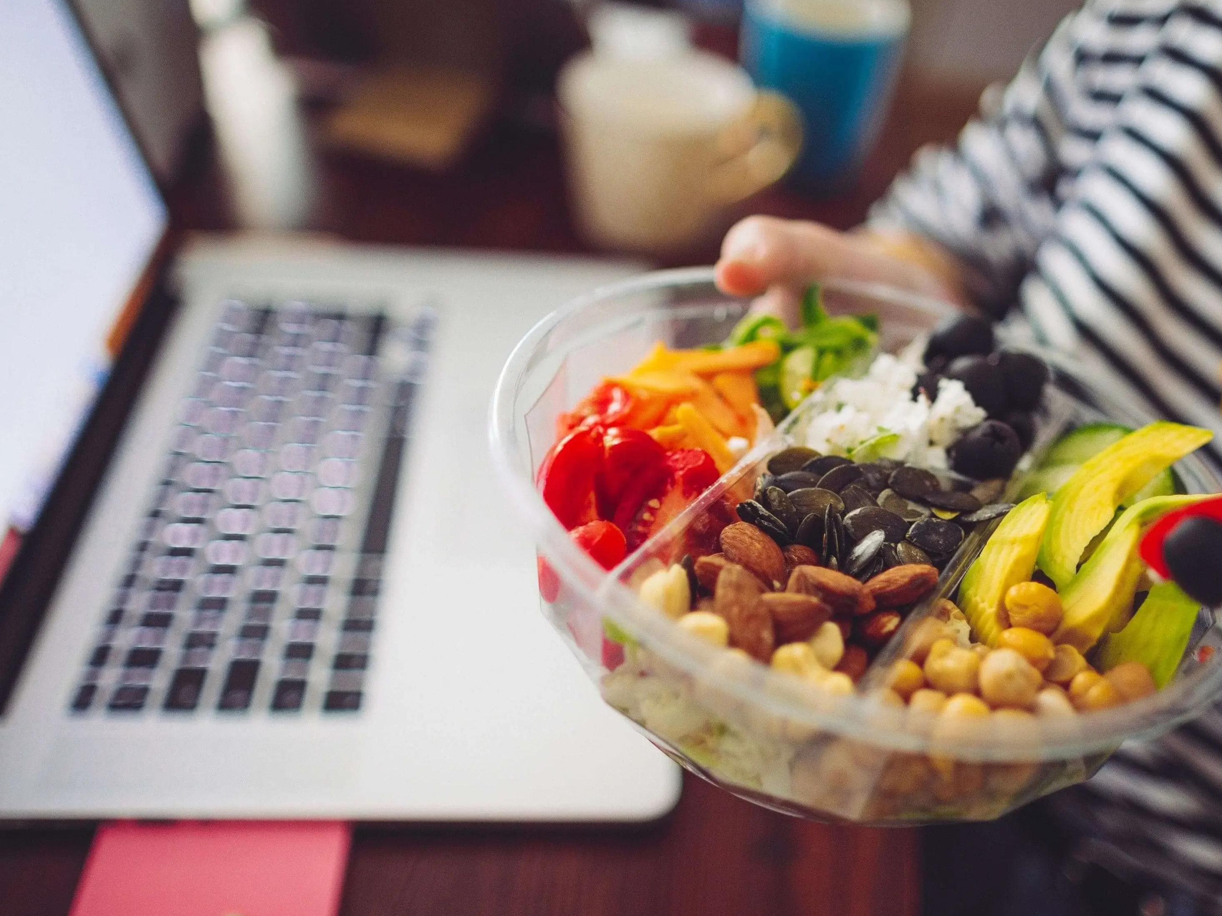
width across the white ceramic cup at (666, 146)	0.102 m
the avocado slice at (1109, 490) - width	0.016 m
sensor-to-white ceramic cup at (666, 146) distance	0.555 m
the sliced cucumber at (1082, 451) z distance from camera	0.354 m
